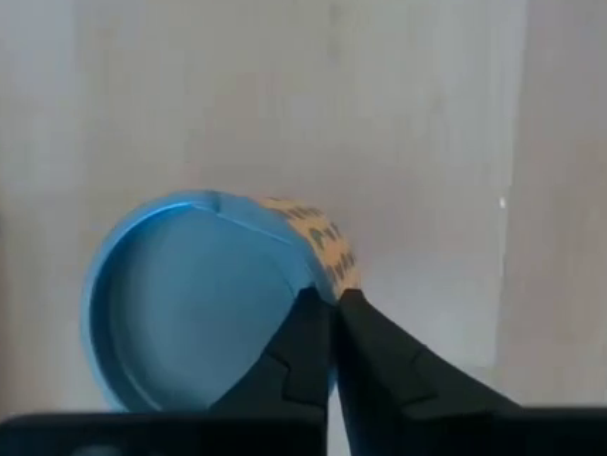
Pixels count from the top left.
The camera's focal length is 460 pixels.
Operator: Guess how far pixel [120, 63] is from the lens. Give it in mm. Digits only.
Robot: 205
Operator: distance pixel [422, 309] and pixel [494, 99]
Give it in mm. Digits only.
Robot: 93
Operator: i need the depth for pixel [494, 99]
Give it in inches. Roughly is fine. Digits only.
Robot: 8
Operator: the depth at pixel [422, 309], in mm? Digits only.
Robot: 207
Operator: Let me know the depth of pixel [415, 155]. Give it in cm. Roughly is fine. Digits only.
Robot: 20
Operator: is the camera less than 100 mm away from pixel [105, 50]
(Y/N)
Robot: N
